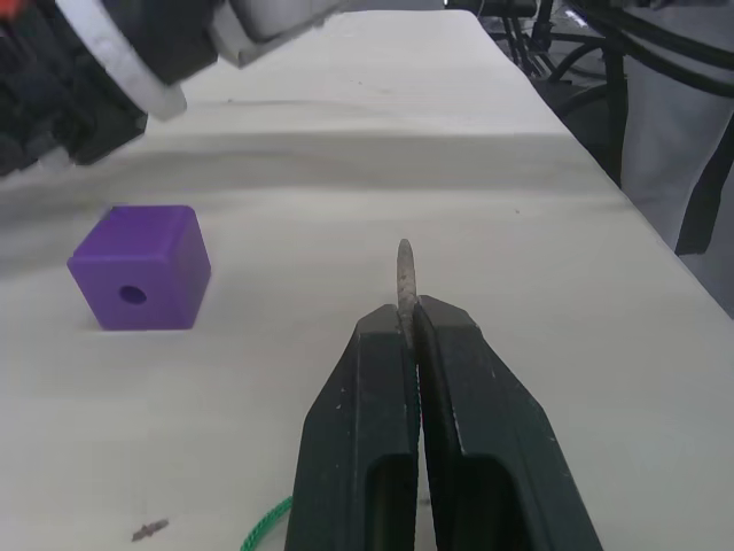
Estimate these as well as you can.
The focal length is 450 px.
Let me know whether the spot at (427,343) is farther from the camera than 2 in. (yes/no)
Yes.
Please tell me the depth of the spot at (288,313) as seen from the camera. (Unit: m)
About 0.151 m.
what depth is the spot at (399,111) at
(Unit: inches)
About 10.9 in.
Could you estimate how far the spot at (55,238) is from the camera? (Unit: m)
About 0.182 m.
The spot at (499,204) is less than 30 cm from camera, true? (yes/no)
Yes.
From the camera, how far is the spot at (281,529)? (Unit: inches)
About 3.9 in.
